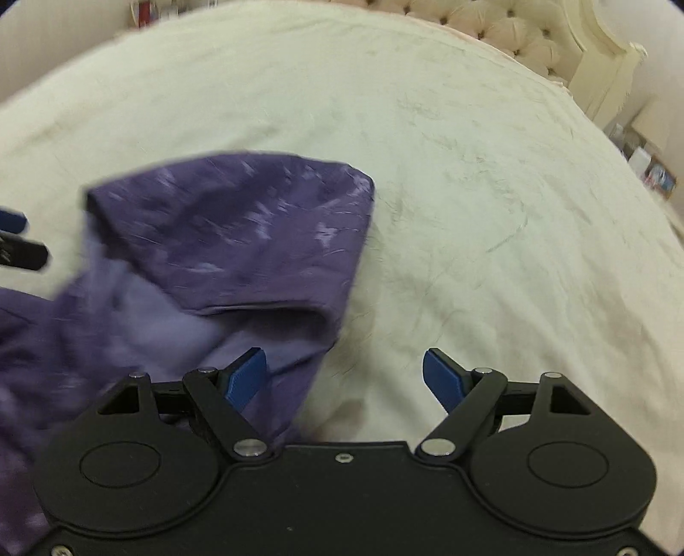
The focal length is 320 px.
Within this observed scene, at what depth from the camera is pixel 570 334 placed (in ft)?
0.708

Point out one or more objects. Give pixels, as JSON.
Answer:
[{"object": "tufted cream headboard", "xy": [508, 30]}]

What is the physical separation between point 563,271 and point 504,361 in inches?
5.84

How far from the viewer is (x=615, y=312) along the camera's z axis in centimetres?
23.5

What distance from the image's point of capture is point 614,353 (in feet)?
0.658

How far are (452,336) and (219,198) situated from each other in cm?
18.5

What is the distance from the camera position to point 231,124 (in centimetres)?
31.9

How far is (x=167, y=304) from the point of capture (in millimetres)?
163

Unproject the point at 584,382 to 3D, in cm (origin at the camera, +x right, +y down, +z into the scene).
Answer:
(18.0, 7.4, 18.4)

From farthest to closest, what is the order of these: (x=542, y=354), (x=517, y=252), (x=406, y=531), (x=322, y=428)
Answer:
(x=517, y=252)
(x=542, y=354)
(x=322, y=428)
(x=406, y=531)

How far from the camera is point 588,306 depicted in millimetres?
241

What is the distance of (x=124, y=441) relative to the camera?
5.3cm

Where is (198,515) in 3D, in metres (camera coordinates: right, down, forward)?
(-0.027, 0.042, 0.042)

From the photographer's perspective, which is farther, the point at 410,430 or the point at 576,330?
the point at 576,330

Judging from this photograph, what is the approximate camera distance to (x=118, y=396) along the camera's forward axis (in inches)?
2.81

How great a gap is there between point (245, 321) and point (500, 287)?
19.8 cm

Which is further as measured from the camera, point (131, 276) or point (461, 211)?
point (461, 211)

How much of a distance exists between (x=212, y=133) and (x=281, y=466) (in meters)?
0.352
